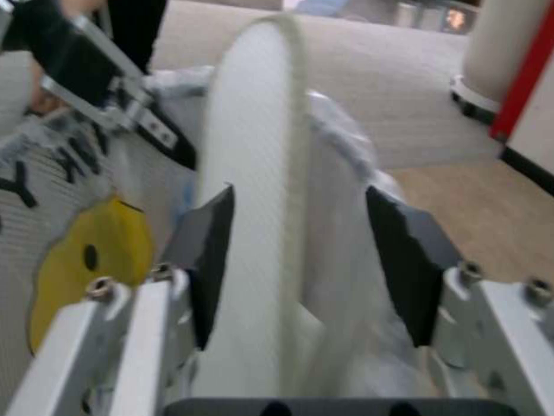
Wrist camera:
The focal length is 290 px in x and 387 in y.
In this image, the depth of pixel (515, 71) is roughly 1.276 m.
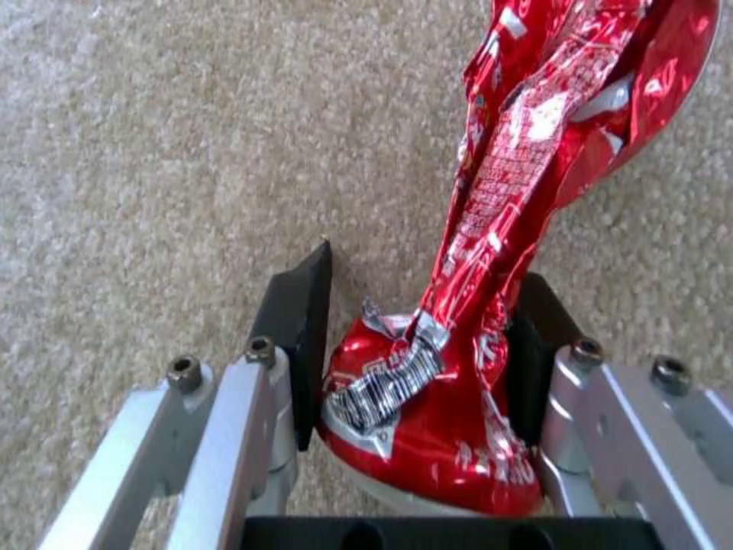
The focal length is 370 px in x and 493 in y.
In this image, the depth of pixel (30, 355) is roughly 0.132 m.
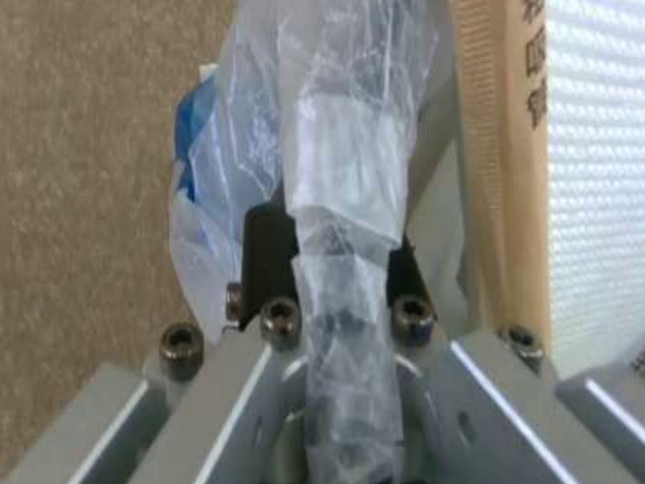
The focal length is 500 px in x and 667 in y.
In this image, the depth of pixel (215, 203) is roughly 0.163 m.
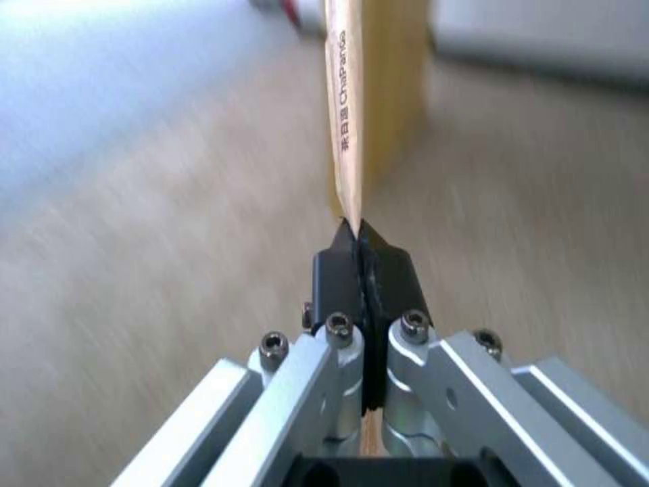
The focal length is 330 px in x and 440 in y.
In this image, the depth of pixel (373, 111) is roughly 0.485 m.
